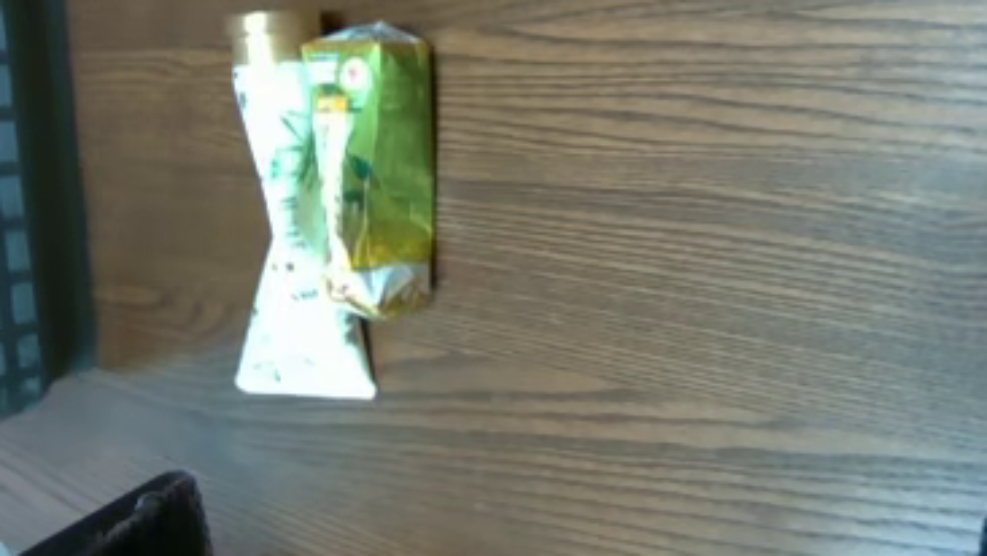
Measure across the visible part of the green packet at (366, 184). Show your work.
True size: about 13.8 cm
Edge pixels: (366, 25), (366, 317)
Size in the image = 317 - 25 = 292 px
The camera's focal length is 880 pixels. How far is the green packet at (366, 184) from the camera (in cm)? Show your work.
Depth = focal length * true size / size in the image = 880 * 13.8 / 292 = 41.6 cm
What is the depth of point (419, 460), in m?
0.476
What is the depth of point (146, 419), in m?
0.620
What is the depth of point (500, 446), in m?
0.444
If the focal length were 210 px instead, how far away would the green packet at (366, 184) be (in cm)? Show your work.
Depth = focal length * true size / size in the image = 210 * 13.8 / 292 = 9.9 cm
